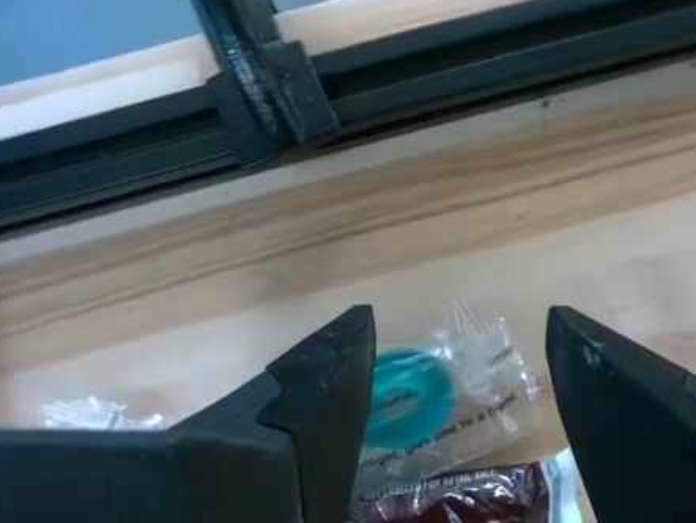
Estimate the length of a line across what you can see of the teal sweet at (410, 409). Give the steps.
True span ≈ 2.5 cm
Endpoints: (406, 446), (418, 349)
Apparent span = √((418 − 406)² + (446 − 349)²) = 98 px
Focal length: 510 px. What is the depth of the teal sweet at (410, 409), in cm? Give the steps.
Depth = focal length × true span ÷ apparent span = 510 × 2.5 ÷ 98 = 13.0 cm
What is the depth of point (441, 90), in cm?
13.2
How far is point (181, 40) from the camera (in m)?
0.149
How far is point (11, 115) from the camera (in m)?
0.140
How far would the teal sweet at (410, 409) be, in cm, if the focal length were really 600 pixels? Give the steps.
Depth = focal length × true span ÷ apparent span = 600 × 2.5 ÷ 98 = 15.3 cm
